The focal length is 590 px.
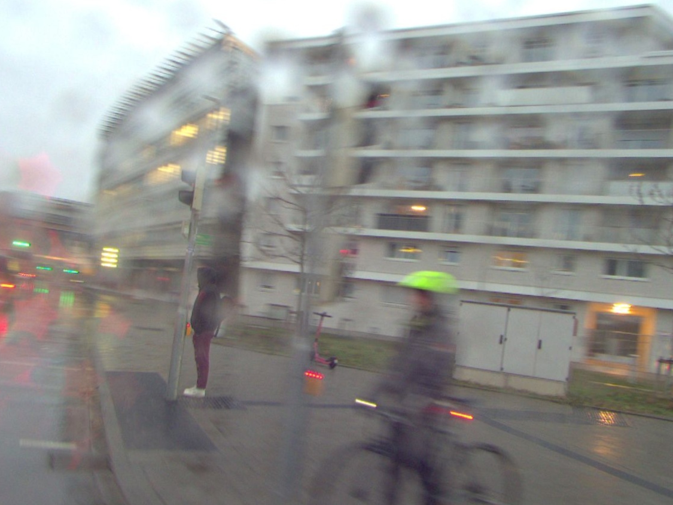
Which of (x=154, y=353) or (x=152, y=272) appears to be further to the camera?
(x=152, y=272)

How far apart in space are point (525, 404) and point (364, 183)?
10.5 metres

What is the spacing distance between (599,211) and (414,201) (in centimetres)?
1195

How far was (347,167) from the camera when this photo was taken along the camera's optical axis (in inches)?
163

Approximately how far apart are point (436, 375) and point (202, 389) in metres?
5.51

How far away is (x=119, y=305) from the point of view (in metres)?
66.3

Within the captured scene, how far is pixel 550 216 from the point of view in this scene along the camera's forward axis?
1516 inches

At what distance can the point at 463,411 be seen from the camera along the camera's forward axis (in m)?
4.14

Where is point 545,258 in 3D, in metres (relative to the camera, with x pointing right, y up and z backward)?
(13.31, -0.40, -38.25)

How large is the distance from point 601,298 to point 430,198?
496 inches

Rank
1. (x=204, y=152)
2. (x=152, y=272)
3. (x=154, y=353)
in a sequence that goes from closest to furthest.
(x=204, y=152)
(x=154, y=353)
(x=152, y=272)

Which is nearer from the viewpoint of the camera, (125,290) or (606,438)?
(606,438)

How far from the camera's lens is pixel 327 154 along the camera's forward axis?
4.36 m

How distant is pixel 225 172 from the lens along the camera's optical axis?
50.6m

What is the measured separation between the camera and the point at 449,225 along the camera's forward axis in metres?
41.3

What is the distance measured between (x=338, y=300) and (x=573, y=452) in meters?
4.94

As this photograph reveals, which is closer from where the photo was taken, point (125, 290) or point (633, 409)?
point (633, 409)

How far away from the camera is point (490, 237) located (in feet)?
129

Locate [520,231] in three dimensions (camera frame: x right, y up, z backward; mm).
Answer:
(11724, 1204, -38492)

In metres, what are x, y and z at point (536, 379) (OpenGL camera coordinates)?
(4.48, -2.74, -13.17)

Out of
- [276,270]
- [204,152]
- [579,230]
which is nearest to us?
[204,152]

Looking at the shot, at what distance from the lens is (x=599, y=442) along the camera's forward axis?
27.8 feet

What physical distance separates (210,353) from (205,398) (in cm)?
64
